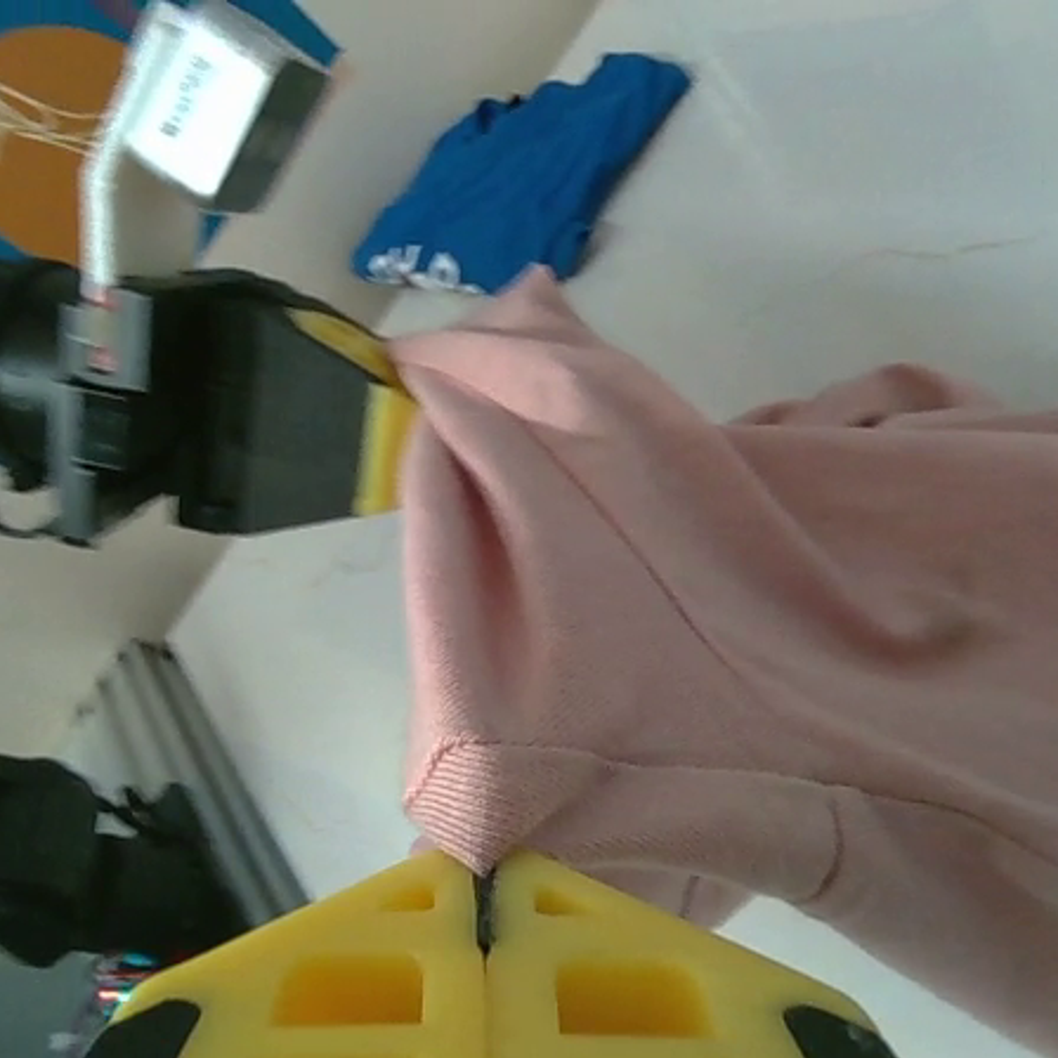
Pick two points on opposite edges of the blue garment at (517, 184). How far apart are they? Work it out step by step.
True size ~ 18.9 cm
Opposite edges: (446, 288), (607, 55)
Apparent size = sqrt((607 - 446)**2 + (288 - 55)**2) = 283 px
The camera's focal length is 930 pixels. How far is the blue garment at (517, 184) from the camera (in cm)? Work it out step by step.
Depth = focal length * true size / apparent size = 930 * 18.9 / 283 = 62.1 cm
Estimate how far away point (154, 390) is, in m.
0.22
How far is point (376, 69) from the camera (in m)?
0.73
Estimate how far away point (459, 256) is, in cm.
63.4
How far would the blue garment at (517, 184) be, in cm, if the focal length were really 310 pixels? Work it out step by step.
Depth = focal length * true size / apparent size = 310 * 18.9 / 283 = 20.7 cm
